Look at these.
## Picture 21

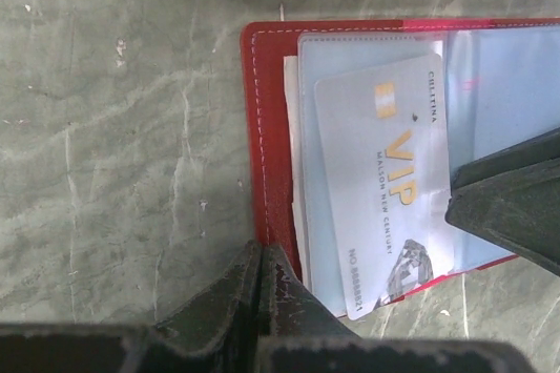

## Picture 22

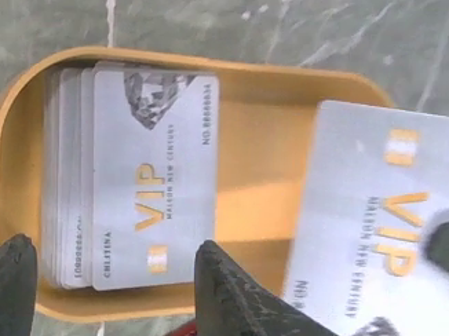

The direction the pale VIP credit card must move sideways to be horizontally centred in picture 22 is right.
